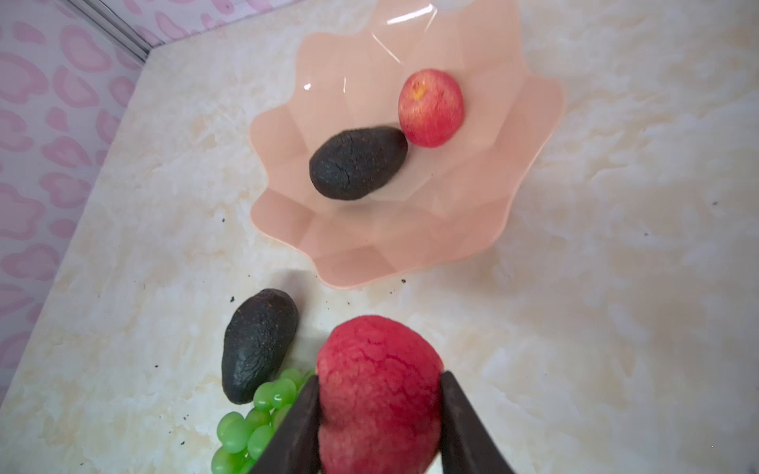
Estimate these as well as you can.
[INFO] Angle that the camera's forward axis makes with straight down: 26 degrees
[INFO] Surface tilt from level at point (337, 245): 43 degrees
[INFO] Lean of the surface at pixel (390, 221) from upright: 66 degrees
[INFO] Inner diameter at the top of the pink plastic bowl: 23.3 cm
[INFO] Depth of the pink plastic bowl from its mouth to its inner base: 5.9 cm
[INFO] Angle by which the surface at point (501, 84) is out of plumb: 44 degrees
